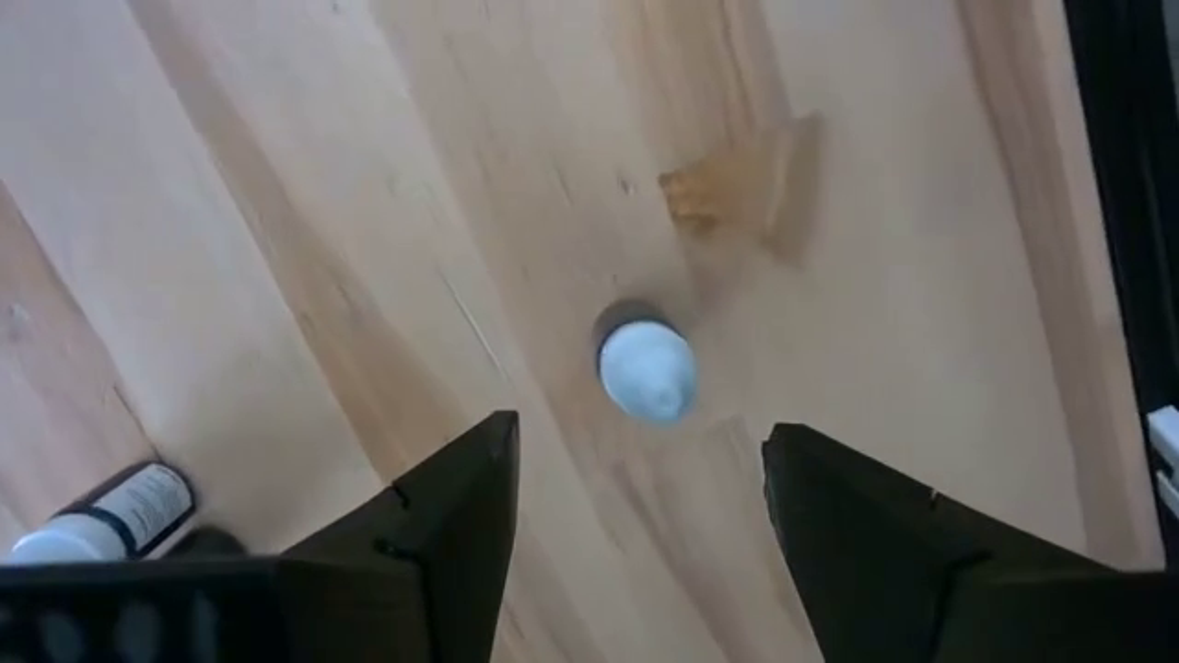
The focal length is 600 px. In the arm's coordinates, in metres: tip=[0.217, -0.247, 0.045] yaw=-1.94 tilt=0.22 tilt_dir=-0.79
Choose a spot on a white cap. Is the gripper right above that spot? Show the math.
White cap: at (645, 371)
Going straight down, the gripper lands at: (621, 390)
Error right in the image ≈ 0.000 m
Error up in the image ≈ 0.013 m
Image right, in the arm's axes = (cos(yaw), sin(yaw)) = (cos(-1.94), sin(-1.94)) = (-0.361, -0.933)
Image up, in the arm's axes = (-sin(yaw), cos(yaw)) = (0.933, -0.361)
Move = error right × image right + error up × image up = 0.000 × (-0.361, -0.933) + 0.013 × (0.933, -0.361) = (0.012, -0.005) m
Target = tip + move = (0.217, -0.247) + (0.012, -0.005) = (0.229, -0.252) m
Distance to move = √(0.012² + (-0.005)²) = 0.013 m
Lined up (within 0.02 m)? 0.013 < 0.02, so yes
